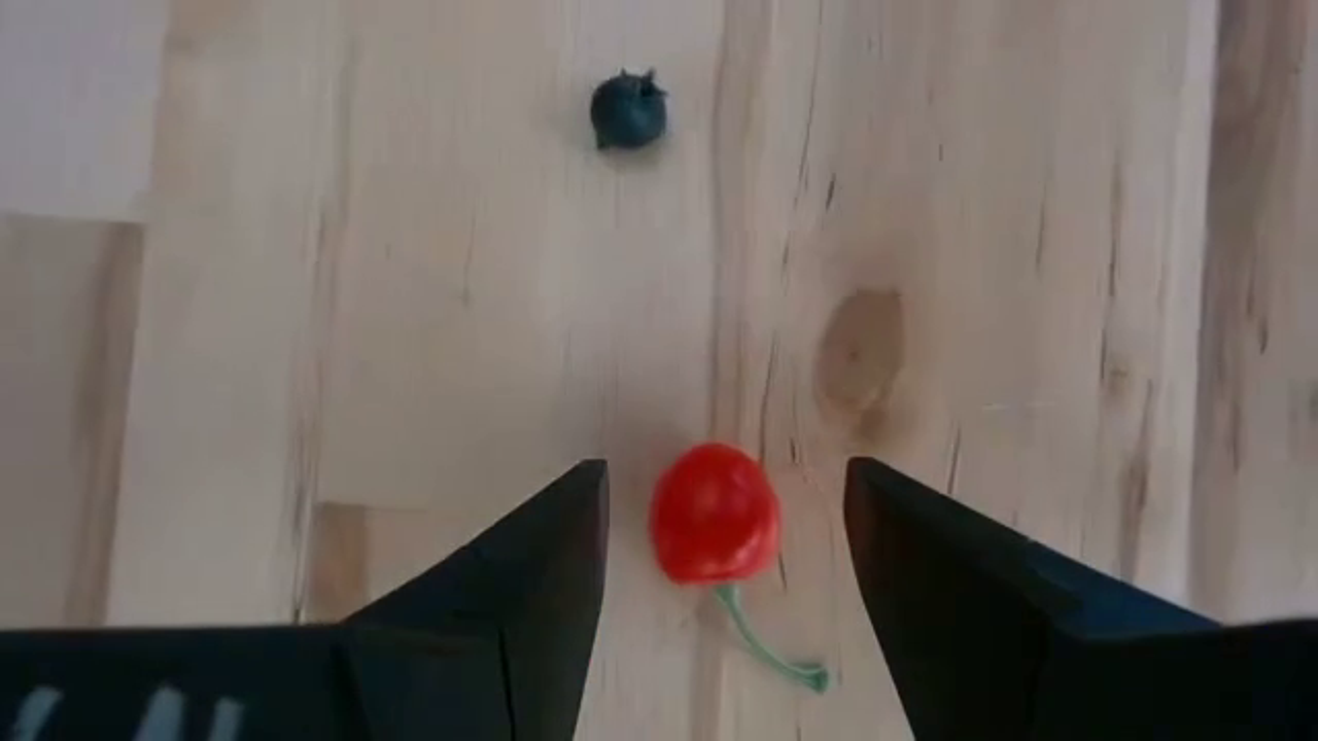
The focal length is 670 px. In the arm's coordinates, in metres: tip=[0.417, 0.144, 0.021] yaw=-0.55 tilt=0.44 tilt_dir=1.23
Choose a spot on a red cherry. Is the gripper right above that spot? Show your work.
Red cherry: at (713, 513)
Spot straight below the gripper: (738, 487)
Gap right in the image ≈ -0.004 m
Gap up in the image ≈ -0.005 m
Image right, in the arm's axes = (cos(yaw), sin(yaw)) = (cos(-0.55), sin(-0.55)) = (0.853, -0.523)
Image up, in the arm's axes = (-sin(yaw), cos(yaw)) = (0.523, 0.853)
Move = gap right * image right + gap up * image up = -0.004 * (0.853, -0.523) + (-0.005) * (0.523, 0.853) = (-0.006, -0.002) m
Goal = tip + move = (0.417, 0.144) + (-0.006, -0.002) = (0.411, 0.142) m
Distance to move = sqrt((-0.006)^2 + (-0.002)^2) = 0.006 m
Lined up (within 0.02 m)? 0.006 < 0.02, so yes
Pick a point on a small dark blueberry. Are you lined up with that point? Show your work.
Small dark blueberry: at (627, 110)
Spot straight below the gripper: (738, 487)
Gap right in the image ≈ -0.021 m
Gap up in the image ≈ 0.069 m
Image right, in the arm's axes = (cos(yaw), sin(yaw)) = (cos(-0.55), sin(-0.55)) = (0.853, -0.523)
Image up, in the arm's axes = (-sin(yaw), cos(yaw)) = (0.523, 0.853)
Move = gap right * image right + gap up * image up = -0.021 * (0.853, -0.523) + 0.069 * (0.523, 0.853) = (0.018, 0.070) m
Goal = tip + move = (0.417, 0.144) + (0.018, 0.070) = (0.435, 0.214) m
Distance to move = sqrt(0.018^2 + 0.070^2) = 0.072 m
Lined up (within 0.02 m)? 0.072 >= 0.02, so no
